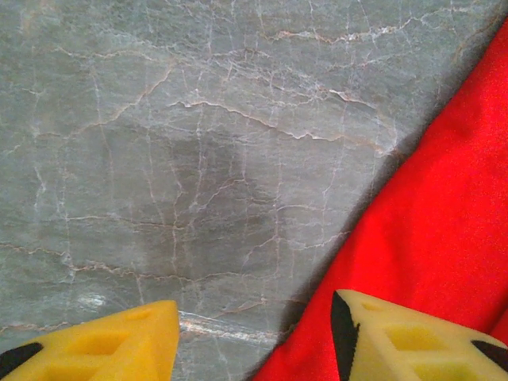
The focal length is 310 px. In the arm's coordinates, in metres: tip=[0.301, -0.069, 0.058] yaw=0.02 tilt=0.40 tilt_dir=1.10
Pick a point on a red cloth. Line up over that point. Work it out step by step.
Red cloth: pixel (425, 250)
Where the gripper would land: (234, 257)
Gap right in the image: about 0.089 m
Gap up in the image: about 0.000 m
Image right, in the arm's axes = (cos(yaw), sin(yaw)) = (cos(0.02), sin(0.02)) = (1.000, 0.020)
Image up, in the arm's axes = (-sin(yaw), cos(yaw)) = (-0.020, 1.000)
Move = gap right * image right + gap up * image up = 0.089 * (1.000, 0.020) + 0.000 * (-0.020, 1.000) = (0.089, 0.002) m
Goal = tip + move = (0.301, -0.069) + (0.089, 0.002) = (0.390, -0.067) m
Distance to move = sqrt(0.089^2 + 0.002^2) = 0.089 m
Lined up to begin with (within 0.02 m)? 0.089 >= 0.02, so no
